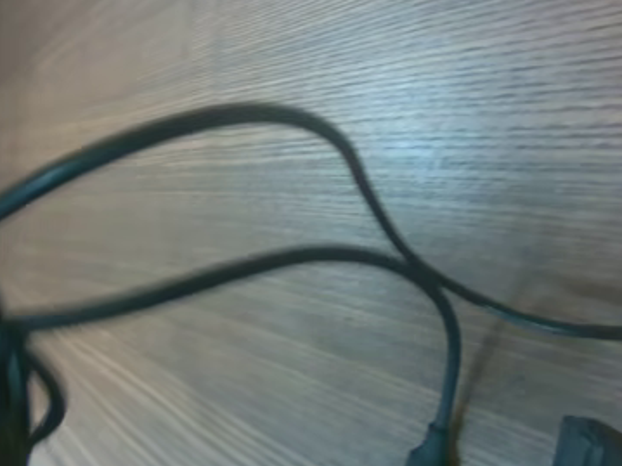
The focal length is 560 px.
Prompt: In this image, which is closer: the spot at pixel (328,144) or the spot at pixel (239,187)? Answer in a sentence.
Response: Of the spot at pixel (328,144) and the spot at pixel (239,187), the camera is closer to the spot at pixel (328,144).

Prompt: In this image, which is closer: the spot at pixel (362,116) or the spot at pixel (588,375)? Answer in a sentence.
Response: Of the spot at pixel (362,116) and the spot at pixel (588,375), the camera is closer to the spot at pixel (588,375).

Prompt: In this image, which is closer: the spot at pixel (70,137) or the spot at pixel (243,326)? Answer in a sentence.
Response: Of the spot at pixel (70,137) and the spot at pixel (243,326), the camera is closer to the spot at pixel (243,326).

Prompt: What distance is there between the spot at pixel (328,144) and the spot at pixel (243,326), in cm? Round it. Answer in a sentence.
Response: The 3D distance between the spot at pixel (328,144) and the spot at pixel (243,326) comes to 10 cm.

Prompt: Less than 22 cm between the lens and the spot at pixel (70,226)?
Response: no

